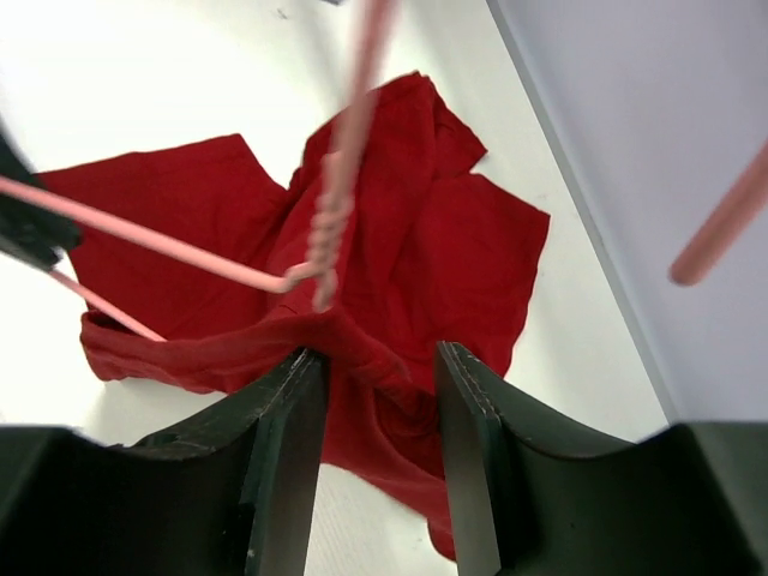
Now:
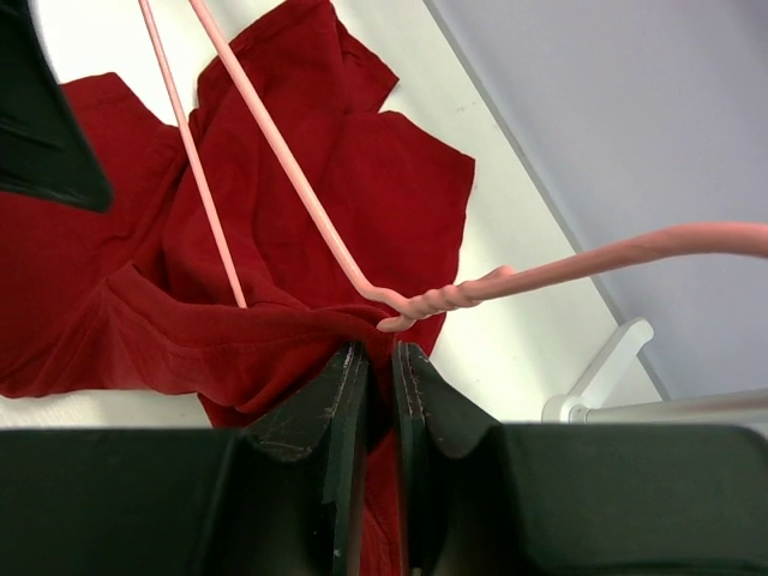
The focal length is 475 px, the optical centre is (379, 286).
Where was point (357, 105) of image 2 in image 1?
[445, 171]
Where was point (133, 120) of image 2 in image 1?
[247, 175]
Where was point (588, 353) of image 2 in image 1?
hidden
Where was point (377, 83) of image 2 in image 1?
[466, 153]
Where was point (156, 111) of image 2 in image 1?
[267, 166]
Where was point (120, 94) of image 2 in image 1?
[241, 152]
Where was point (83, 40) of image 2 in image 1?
[222, 104]
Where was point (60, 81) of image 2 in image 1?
[195, 139]
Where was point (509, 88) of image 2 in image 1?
[602, 165]
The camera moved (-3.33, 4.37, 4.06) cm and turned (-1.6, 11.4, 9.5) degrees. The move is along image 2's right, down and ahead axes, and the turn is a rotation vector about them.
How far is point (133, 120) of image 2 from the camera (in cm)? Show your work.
Match in image 1: (247, 175)
Lens distortion: small
With the camera's turn undone = (247, 175) rotated by (1.6, -11.4, -9.5) degrees = (117, 185)
Parallax in y = 185 - 120 = 65 px
Pixels from centre = 185 - 286 = -101 px
Depth = (focal length * move down - pixels from centre * move ahead) / parallax = (475 * 4.37 - (-101) * 4.06) / 65 = (2075.75 - (-410.06)) / 65 = 2485.81 / 65 = 38.2 cm
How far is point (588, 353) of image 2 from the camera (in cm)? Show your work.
Match in image 1: hidden, so can't triangulate
Depth by eye ≈ 56.6 cm
